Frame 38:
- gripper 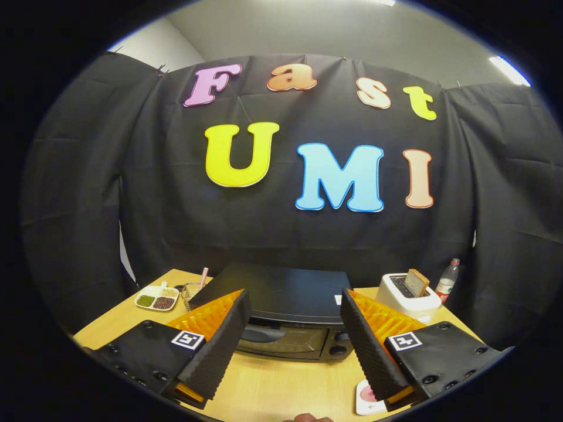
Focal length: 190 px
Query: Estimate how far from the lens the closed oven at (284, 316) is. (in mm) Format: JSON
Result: {"result_mm": 267}
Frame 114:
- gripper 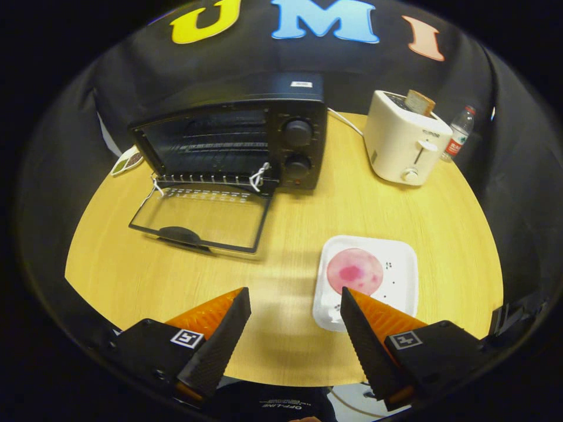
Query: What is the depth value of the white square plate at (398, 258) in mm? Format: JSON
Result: {"result_mm": 236}
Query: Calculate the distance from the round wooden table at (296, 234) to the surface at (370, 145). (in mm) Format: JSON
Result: {"result_mm": 292}
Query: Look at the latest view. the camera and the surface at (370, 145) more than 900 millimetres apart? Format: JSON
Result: {"result": false}
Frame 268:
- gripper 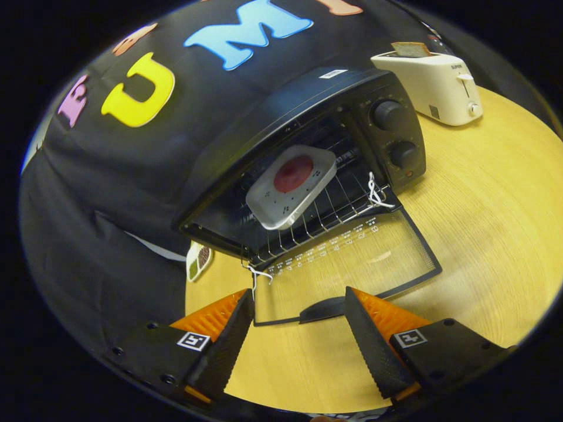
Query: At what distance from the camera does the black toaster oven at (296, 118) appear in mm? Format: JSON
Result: {"result_mm": 144}
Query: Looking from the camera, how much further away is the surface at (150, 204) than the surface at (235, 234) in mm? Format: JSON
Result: {"result_mm": 399}
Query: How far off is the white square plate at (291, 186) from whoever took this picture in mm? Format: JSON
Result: {"result_mm": 301}
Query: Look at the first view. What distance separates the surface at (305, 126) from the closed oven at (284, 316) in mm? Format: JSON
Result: {"result_mm": 733}
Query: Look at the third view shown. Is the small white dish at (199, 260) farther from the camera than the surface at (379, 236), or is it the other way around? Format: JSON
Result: {"result": "small white dish at (199, 260)"}
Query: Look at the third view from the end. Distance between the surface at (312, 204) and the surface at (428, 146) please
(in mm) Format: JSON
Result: {"result_mm": 663}
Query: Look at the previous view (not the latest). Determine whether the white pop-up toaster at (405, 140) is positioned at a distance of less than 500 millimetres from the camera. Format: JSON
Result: {"result": true}
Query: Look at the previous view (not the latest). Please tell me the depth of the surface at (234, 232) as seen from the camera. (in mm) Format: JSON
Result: {"result_mm": 292}
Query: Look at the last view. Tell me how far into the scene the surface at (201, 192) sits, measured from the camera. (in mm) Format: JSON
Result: {"result_mm": 200}
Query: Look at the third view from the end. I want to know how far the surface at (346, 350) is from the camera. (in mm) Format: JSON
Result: {"result_mm": 237}
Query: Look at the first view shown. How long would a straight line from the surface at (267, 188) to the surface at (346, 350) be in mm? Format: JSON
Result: {"result_mm": 643}
